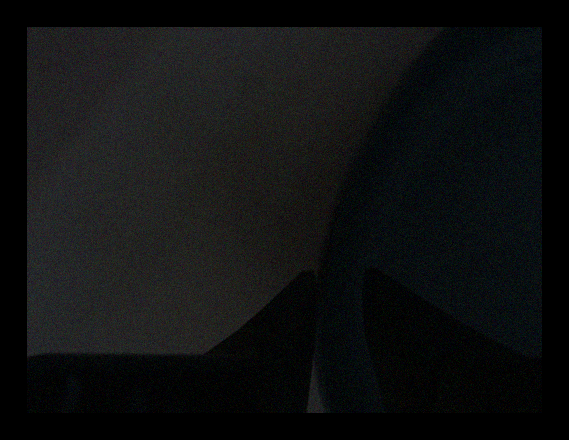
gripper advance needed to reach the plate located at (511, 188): 4.9 centimetres.
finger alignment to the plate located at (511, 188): 8.1 centimetres right and 1.9 centimetres up.
